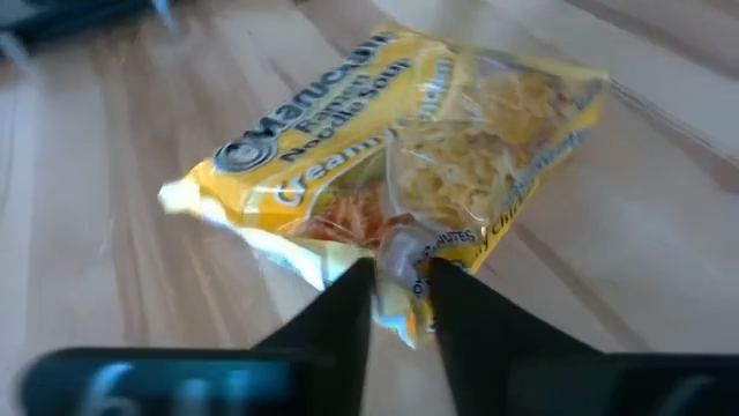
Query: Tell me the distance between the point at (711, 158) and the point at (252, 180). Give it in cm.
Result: 17.2cm.
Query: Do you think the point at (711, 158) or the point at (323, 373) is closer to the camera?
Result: The point at (323, 373).
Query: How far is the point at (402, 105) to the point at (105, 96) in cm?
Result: 19.3cm.
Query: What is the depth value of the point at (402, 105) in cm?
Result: 13.0cm.
